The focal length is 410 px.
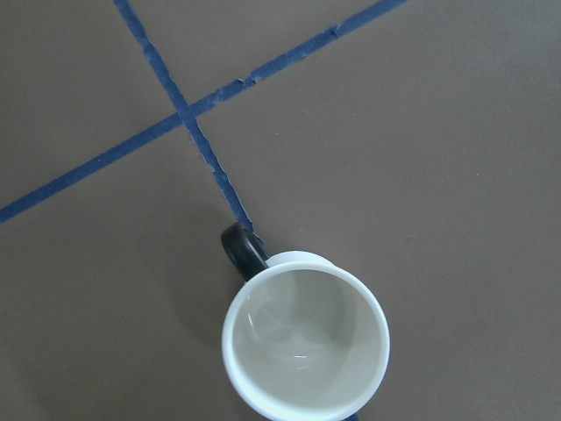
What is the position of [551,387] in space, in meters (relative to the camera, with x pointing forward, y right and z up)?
(0.350, 0.235, -0.152)

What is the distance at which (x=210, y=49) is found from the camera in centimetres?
34.8

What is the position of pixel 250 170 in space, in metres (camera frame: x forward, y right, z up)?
(0.348, -0.026, 0.036)

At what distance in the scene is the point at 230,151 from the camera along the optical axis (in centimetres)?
34.7

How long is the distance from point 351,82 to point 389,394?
0.269 meters

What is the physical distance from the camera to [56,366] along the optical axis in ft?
1.111

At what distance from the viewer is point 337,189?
35.1 centimetres

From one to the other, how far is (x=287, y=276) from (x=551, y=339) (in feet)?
0.777

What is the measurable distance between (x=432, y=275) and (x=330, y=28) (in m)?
0.230

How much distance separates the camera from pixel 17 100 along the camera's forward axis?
341 mm

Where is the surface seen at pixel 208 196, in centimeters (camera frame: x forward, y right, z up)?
(34.6, -6.2, 1.4)

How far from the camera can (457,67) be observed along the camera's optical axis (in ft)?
1.159

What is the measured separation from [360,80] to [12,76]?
29.5 cm

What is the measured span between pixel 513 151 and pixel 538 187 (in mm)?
39

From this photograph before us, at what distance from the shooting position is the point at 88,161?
342 mm

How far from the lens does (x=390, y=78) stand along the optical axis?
351mm

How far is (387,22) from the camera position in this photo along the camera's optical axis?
352mm

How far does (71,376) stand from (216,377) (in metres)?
0.120
